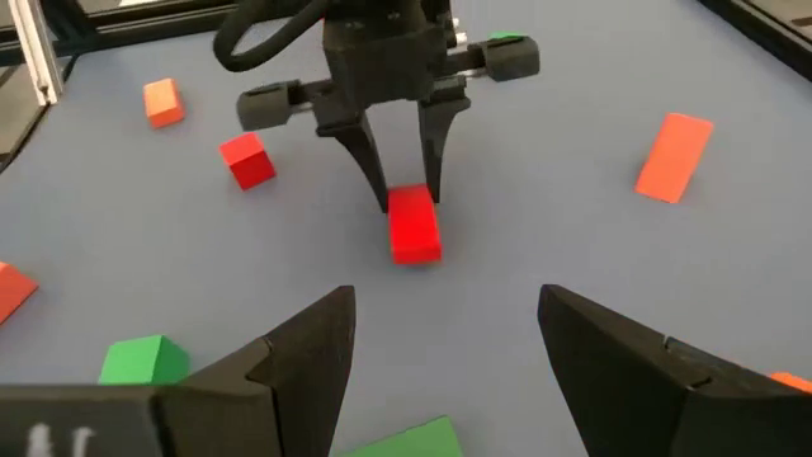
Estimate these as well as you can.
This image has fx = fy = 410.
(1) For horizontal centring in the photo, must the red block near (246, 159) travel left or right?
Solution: right
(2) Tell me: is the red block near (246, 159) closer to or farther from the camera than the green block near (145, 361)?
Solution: farther
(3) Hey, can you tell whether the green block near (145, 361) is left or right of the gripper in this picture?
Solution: left
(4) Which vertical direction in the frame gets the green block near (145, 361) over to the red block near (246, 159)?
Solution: up
